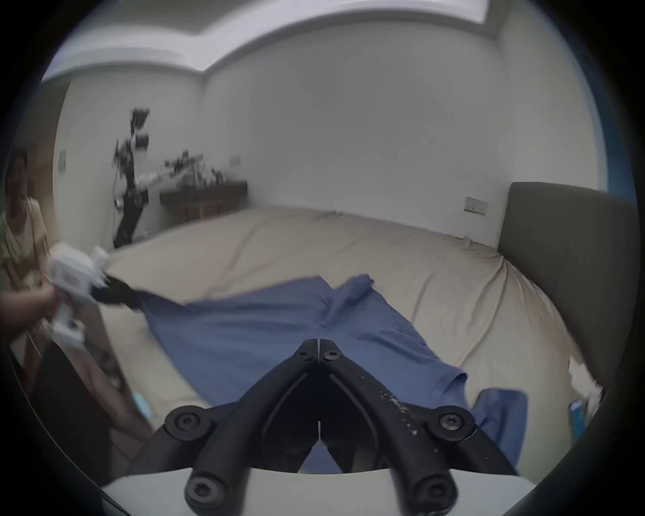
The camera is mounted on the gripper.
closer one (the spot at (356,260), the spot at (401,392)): spot at (401,392)
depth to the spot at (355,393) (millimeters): 61
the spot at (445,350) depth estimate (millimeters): 302
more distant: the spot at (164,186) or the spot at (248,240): spot at (164,186)
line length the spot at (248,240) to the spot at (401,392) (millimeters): 748
